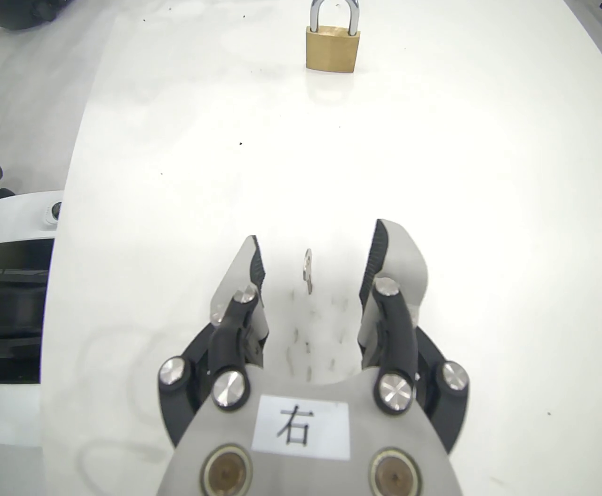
**Question:** How far away from the viewer does the small silver key sit?
**Answer:** 153 mm

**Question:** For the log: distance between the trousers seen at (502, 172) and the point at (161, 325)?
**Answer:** Not visible

**Question:** Can you tell how far the point at (272, 49) is from the camera?
**Answer:** 209 mm

